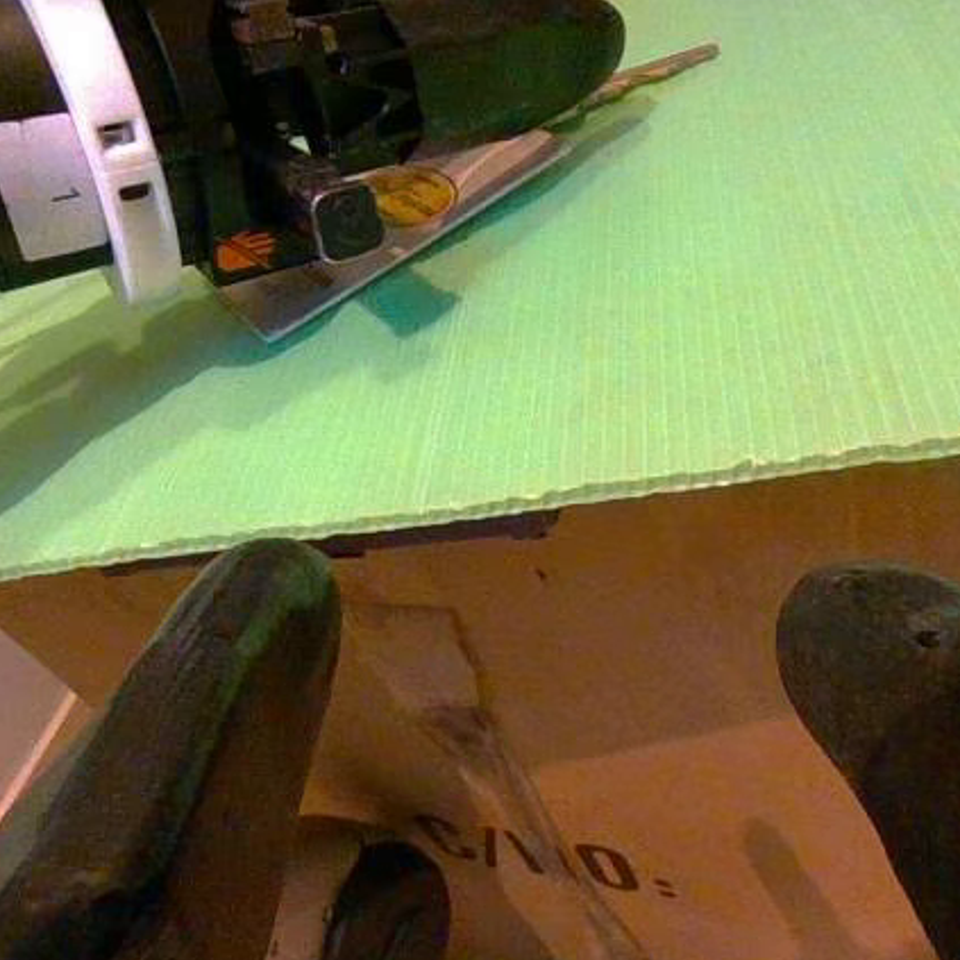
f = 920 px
Starting at the small label at (416, 194) in the picture, which direction, right or left, leads horizontally to the white tag at (37, 160)?
Left
Suppose the small label at (416, 194) is moved to where the white tag at (37, 160) now sits. Which way does it go in the image, right or left?
Left
